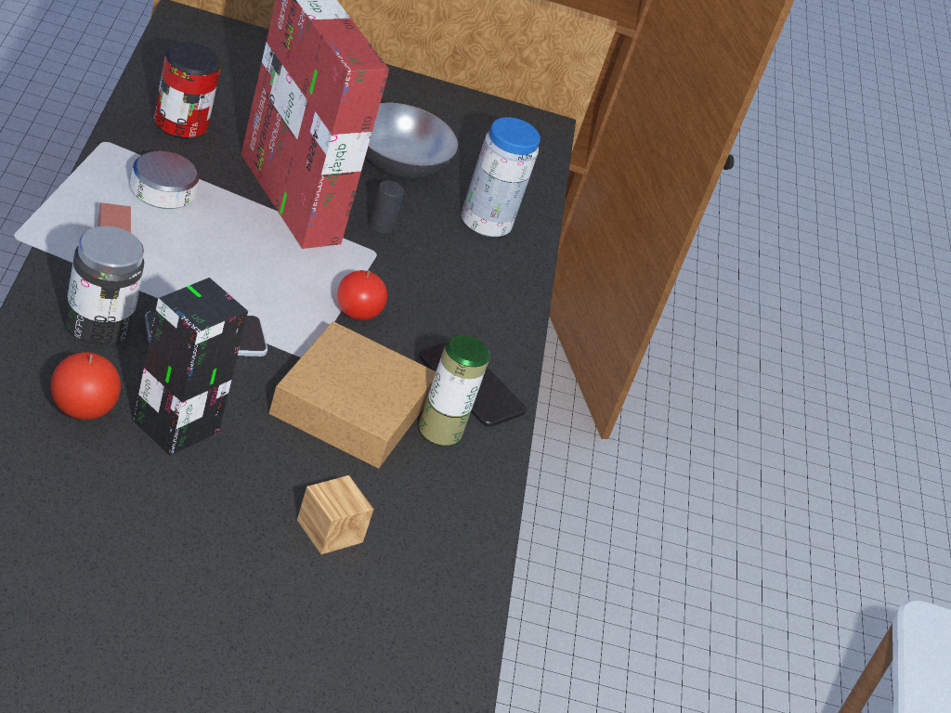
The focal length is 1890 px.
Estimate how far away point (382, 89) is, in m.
2.309
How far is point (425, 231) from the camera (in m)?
2.533
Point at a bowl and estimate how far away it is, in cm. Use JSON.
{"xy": [410, 141], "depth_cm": 266.8}
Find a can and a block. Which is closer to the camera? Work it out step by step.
Can: pixel (164, 179), depth ≈ 240.8 cm
Block: pixel (334, 514), depth ≈ 201.1 cm
Comparison: 201.1 < 240.8
Closer: block
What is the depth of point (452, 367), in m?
2.142
